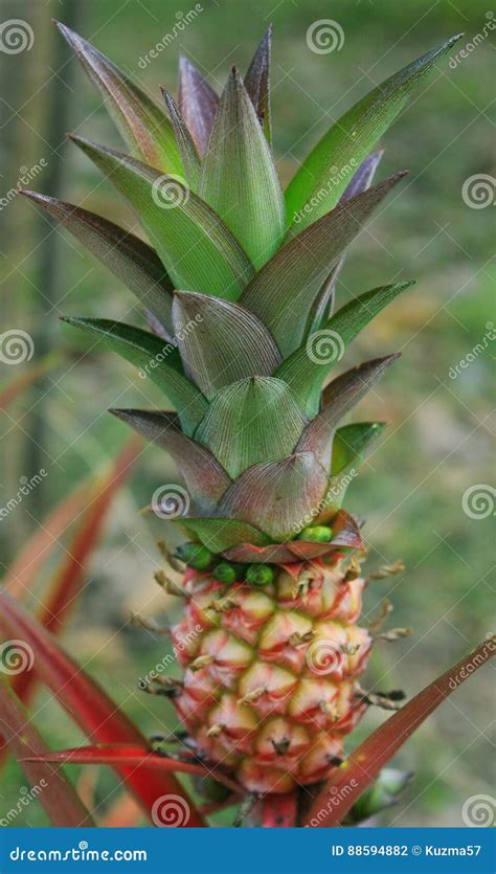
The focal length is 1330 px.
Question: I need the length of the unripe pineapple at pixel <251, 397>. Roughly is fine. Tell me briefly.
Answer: About 24 centimetres, I think.

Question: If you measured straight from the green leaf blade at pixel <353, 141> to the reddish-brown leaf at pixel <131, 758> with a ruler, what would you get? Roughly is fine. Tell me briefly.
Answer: approx 22 centimetres

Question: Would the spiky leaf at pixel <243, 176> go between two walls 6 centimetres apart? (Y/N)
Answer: Y

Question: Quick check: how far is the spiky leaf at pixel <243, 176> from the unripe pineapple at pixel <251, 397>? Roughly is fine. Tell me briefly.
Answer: Just about 7 centimetres.

